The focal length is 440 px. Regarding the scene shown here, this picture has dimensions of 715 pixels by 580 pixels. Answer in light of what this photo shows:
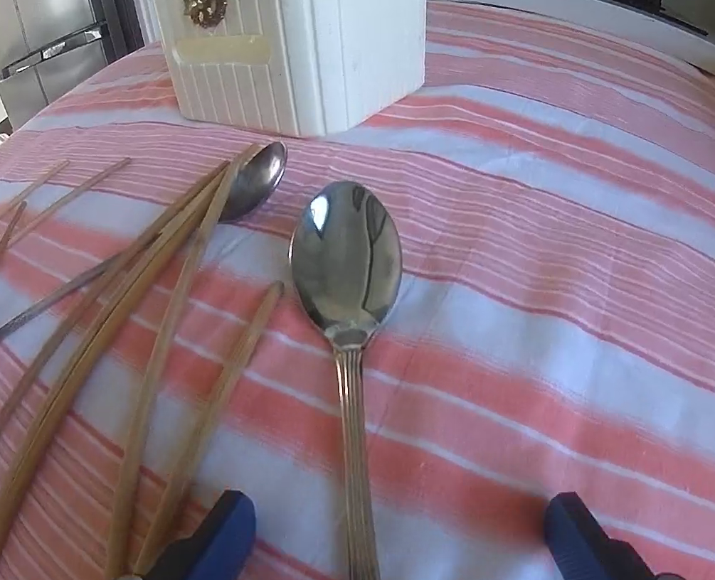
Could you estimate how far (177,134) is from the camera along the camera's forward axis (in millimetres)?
277

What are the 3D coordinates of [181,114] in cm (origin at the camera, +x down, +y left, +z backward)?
(-14.3, 13.8, -30.5)

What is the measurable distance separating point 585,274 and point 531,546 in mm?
109

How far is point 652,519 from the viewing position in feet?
0.306

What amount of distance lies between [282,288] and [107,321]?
0.247ft

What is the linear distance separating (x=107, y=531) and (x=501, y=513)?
12.1cm

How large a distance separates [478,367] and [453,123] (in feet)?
0.558

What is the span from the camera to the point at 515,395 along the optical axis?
0.127 meters

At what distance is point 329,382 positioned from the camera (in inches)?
5.38

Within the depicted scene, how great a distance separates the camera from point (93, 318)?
0.549 ft

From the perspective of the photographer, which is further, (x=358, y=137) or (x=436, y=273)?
(x=358, y=137)

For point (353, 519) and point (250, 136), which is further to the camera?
point (250, 136)

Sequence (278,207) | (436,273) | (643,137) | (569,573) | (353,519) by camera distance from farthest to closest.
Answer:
1. (643,137)
2. (278,207)
3. (436,273)
4. (353,519)
5. (569,573)

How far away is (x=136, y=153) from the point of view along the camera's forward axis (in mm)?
270

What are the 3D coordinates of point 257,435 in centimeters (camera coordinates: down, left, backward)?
(4.3, 3.1, -12.6)

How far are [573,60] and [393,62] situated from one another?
230 mm

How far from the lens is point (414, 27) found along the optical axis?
0.818 ft

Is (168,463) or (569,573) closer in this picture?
(569,573)

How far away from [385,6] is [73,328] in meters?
0.233

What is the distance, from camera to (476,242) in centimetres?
17.5

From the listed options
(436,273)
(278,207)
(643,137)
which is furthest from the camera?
(643,137)

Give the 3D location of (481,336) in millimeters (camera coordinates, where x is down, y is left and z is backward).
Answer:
(15, -42, -143)

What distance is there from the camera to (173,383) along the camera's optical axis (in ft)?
0.463
